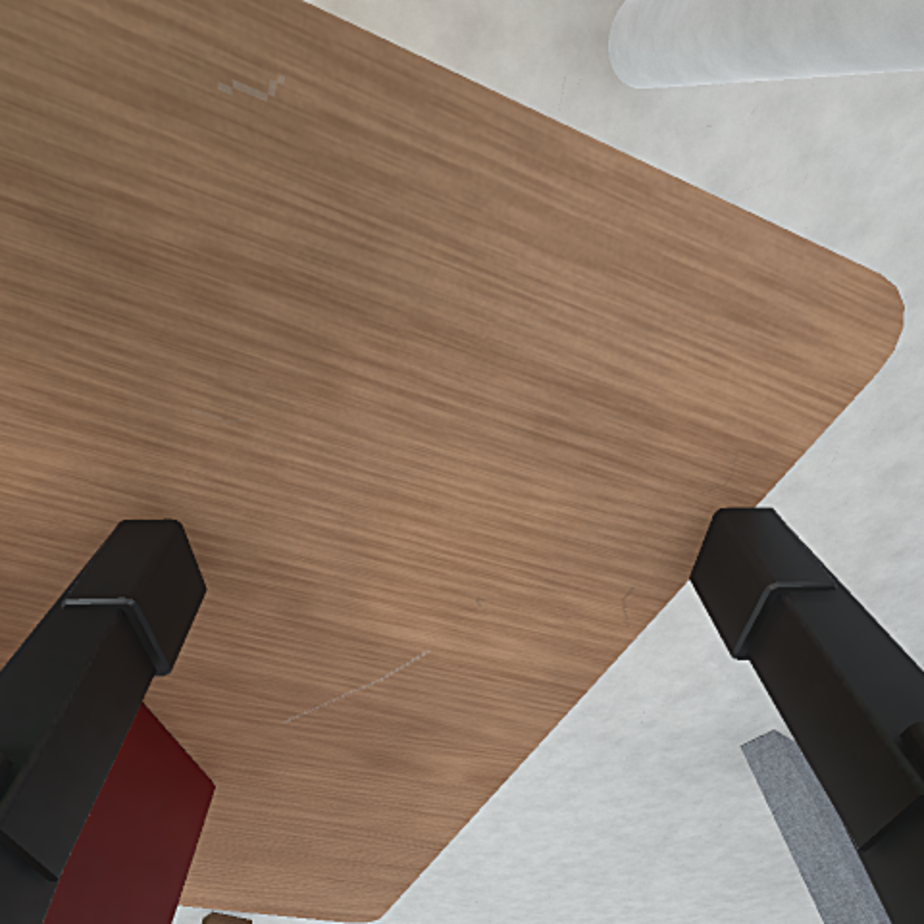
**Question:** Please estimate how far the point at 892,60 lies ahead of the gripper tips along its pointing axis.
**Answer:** 23.7 centimetres

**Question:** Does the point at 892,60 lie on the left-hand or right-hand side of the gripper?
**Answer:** right

